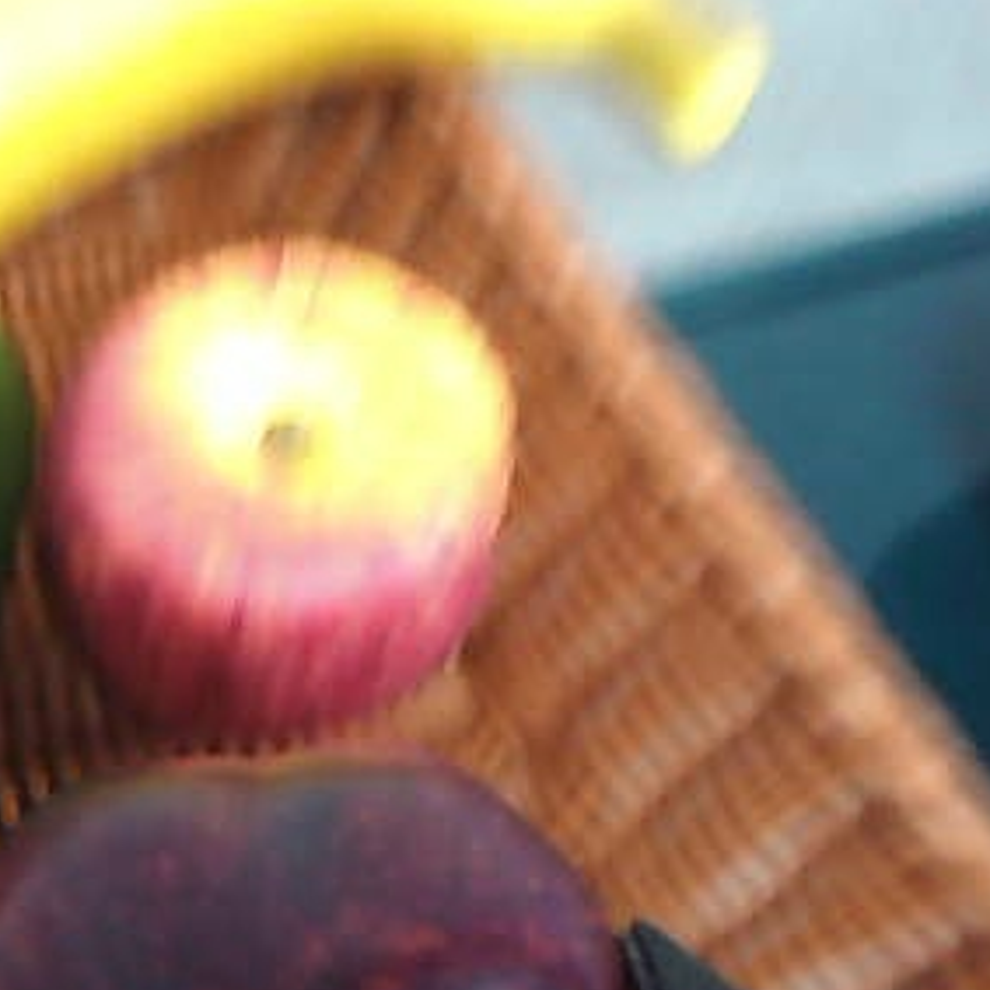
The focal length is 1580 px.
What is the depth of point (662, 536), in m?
0.241
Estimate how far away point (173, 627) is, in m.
0.213
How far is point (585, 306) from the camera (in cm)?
25.4
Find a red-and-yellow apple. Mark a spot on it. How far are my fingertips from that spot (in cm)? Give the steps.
Where the fingertips would meet: at (287, 981), depth: about 12.3 cm
Red-and-yellow apple: at (274, 474), depth: about 21.7 cm
Ahead = object depth - fingertip depth = 21.7 - 12.3 = 9.4 cm
Right of the fingertips: about -0.1 cm
Down from the fingertips: about -4.7 cm
Distance = sqrt(ahead^2 + right^2 + down^2) = sqrt(9.4^2 + (-0.1)^2 + (-4.7)^2) = 10.5 cm
